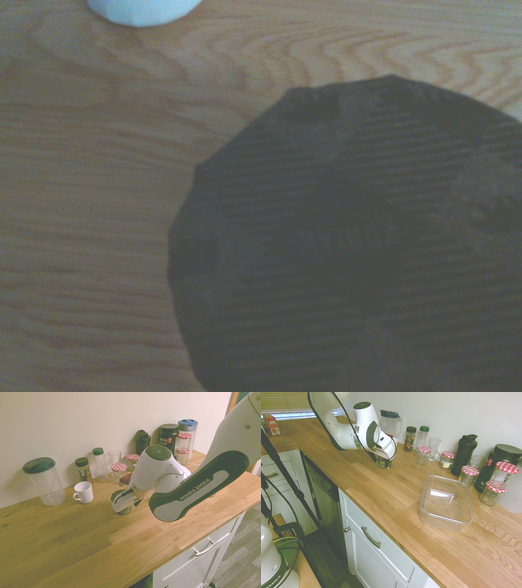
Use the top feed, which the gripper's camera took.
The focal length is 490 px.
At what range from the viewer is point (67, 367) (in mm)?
131
